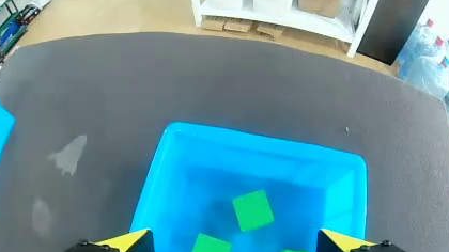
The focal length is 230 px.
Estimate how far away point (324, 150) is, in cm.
17.1
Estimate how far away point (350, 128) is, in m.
0.26
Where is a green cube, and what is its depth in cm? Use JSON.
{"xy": [251, 206], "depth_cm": 18.8}
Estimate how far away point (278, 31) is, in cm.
131.2
